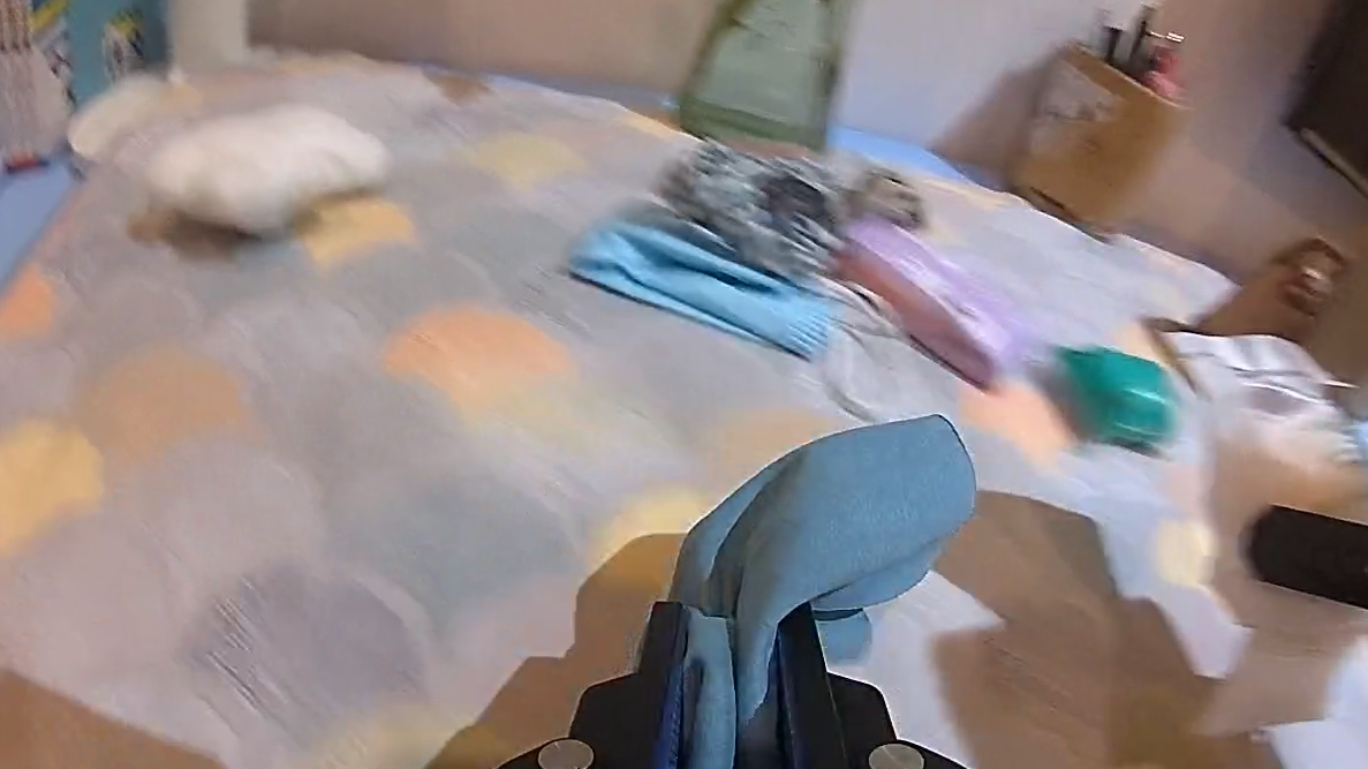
* **object width the cloth near (662,261):** 3.1 centimeters
* **est. length of the cloth near (662,261):** 9.3 centimeters
* **camera-to-vase near (750,62) distance:** 35.5 centimeters
